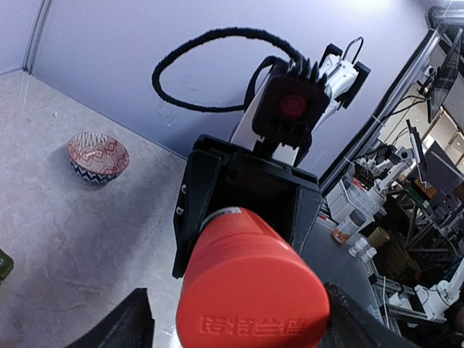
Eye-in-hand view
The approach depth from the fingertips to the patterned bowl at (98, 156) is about 35.9 centimetres.
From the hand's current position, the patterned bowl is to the left.
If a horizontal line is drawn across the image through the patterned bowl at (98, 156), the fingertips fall below it.
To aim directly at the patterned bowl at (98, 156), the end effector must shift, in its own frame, down.
